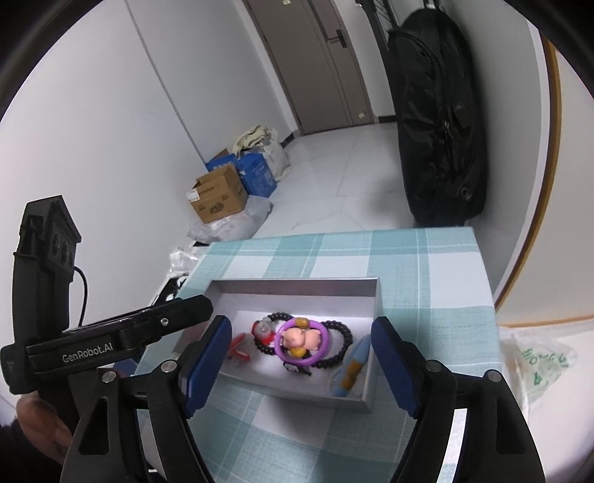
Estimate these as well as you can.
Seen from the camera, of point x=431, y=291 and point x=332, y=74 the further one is point x=332, y=74.
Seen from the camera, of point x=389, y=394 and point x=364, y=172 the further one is point x=364, y=172.
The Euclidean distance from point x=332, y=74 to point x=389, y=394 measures 97.7 inches.
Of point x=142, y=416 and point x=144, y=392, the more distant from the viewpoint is point x=142, y=416.
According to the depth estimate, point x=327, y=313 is 9.0 inches from the camera.
